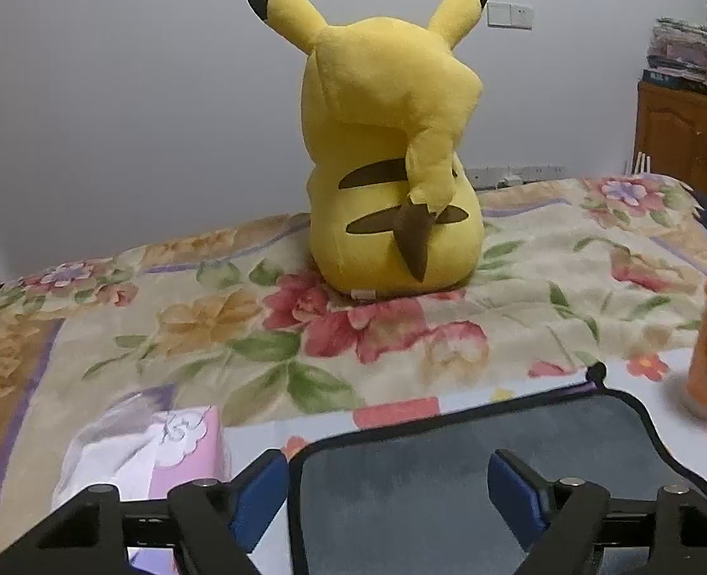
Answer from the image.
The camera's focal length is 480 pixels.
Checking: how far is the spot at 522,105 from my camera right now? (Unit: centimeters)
Approx. 155.5 centimeters.
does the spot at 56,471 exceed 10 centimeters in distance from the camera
Yes.
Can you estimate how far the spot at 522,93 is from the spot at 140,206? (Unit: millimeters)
Approx. 1377 millimeters.
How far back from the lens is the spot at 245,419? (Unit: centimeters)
Approx. 43.9 centimeters.
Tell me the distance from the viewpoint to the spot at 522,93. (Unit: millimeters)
Approx. 1533 millimeters.
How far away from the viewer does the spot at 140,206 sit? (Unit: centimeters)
Approx. 149.6 centimeters.
